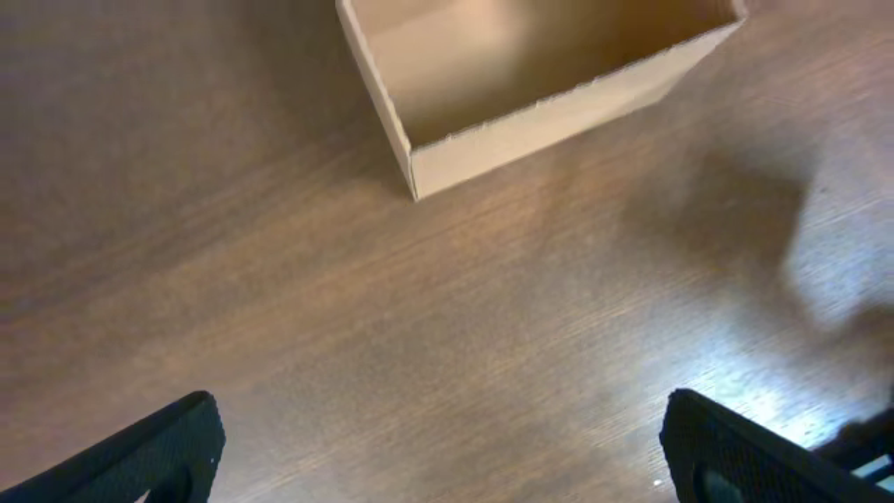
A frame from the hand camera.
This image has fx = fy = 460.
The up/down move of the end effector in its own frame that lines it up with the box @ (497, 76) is 4.2 centimeters up.
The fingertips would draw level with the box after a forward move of 28.7 centimeters.
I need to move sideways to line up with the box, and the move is 3.7 centimeters right.
